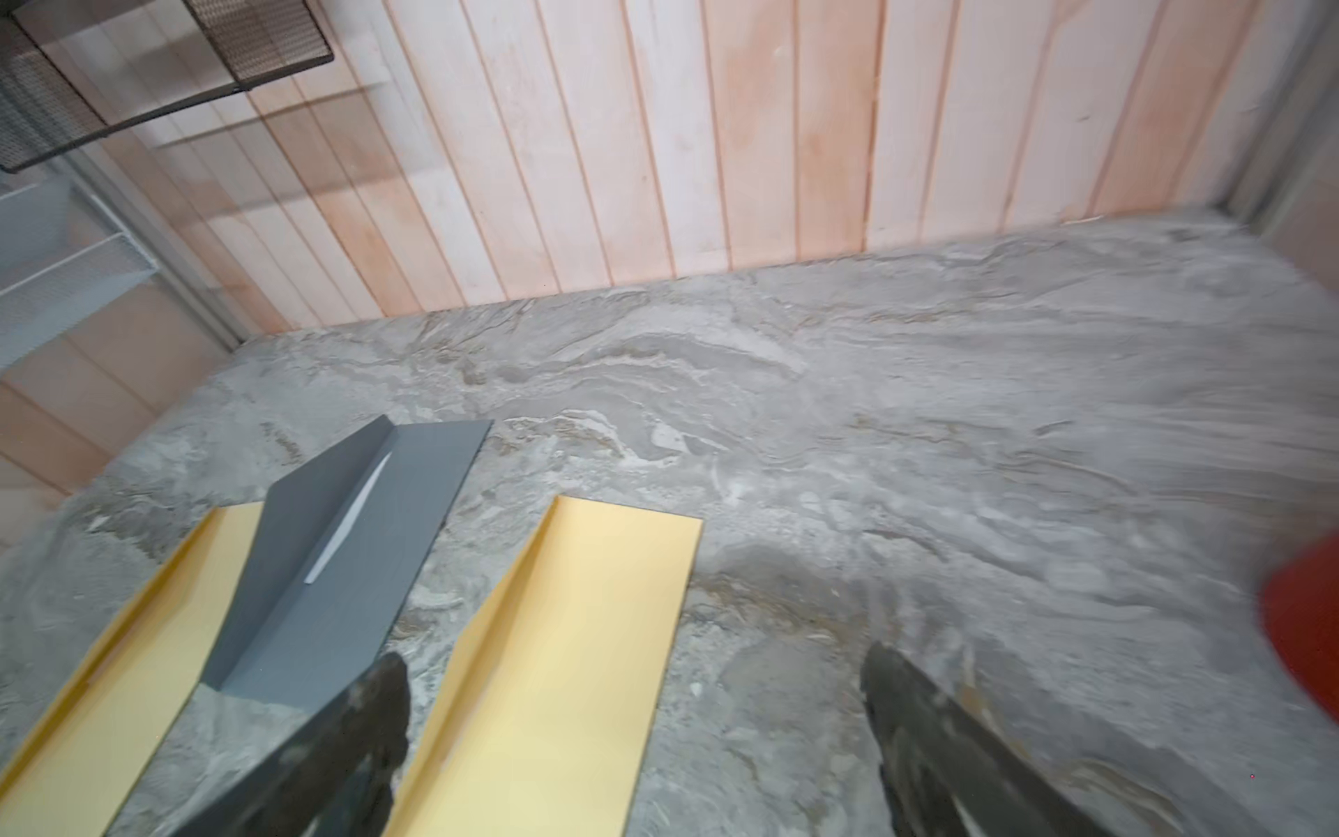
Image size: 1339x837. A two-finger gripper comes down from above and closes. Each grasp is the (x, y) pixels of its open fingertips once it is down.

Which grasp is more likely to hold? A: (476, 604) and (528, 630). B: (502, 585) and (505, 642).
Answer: A

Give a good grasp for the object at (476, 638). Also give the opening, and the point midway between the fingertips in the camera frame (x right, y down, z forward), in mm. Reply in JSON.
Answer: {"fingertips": [[467, 609], [529, 644]], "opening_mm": 54, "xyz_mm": [-90, 123, 289]}

